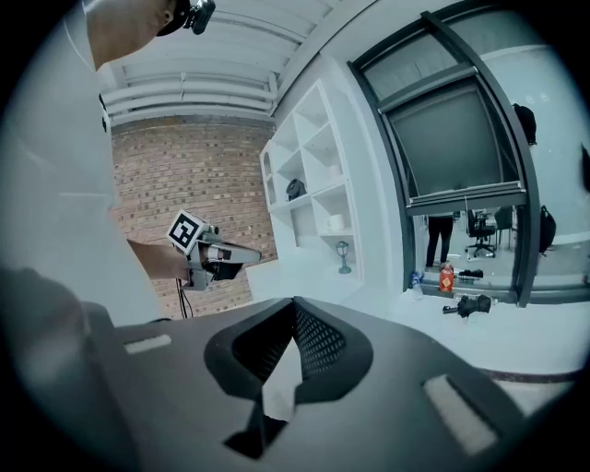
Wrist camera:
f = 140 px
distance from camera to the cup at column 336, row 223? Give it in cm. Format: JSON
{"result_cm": 81.8}
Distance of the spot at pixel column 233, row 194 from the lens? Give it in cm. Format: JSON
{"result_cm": 137.4}
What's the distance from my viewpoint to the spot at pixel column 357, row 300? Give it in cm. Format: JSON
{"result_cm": 57.8}
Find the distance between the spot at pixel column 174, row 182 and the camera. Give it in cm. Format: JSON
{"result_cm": 105.8}
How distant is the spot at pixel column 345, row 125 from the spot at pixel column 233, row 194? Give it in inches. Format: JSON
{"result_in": 47.2}
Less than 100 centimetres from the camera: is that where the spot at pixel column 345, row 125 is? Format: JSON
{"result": true}
